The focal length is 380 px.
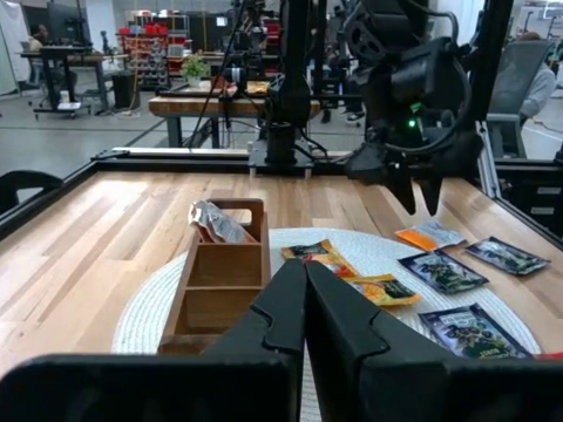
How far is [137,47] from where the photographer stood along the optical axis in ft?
12.096

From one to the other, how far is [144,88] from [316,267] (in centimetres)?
426.9

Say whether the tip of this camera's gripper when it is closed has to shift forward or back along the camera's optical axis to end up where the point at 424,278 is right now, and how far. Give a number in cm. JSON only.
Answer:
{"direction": "forward", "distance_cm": 30.2}

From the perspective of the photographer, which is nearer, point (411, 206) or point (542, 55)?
point (411, 206)

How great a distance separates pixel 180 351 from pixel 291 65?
54.6cm

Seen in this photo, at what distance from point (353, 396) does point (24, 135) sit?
14.242 feet

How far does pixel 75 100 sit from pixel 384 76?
15.140 ft

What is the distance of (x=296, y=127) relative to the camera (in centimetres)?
71.9

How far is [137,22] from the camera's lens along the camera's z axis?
365.9 centimetres

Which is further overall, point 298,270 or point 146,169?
point 146,169

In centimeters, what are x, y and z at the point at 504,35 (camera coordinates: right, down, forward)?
(37.4, -29.3, 63.8)

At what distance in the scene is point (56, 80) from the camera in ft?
13.670

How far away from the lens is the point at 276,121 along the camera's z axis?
0.705 meters

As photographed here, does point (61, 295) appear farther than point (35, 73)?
No

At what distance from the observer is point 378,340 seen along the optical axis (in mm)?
62

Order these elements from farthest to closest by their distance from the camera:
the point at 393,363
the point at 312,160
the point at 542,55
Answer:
the point at 542,55, the point at 312,160, the point at 393,363

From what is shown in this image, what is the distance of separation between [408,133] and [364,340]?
0.455 m

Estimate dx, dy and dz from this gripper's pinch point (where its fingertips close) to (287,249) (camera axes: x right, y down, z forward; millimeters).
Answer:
(-1, 27, 357)

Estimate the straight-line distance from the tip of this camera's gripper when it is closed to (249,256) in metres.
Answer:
0.274

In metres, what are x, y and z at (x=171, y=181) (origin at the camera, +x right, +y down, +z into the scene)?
(-0.204, -0.056, 0.705)

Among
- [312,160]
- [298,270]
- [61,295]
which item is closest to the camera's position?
[298,270]

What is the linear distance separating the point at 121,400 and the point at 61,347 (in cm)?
34.0

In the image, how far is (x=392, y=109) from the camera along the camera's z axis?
479mm

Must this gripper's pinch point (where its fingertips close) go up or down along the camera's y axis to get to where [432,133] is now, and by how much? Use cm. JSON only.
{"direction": "up", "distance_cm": 11.7}

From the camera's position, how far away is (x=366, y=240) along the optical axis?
493 millimetres

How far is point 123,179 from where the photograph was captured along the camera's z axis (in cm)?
70.8

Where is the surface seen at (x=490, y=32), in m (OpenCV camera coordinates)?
(0.351, -0.300, 0.638)
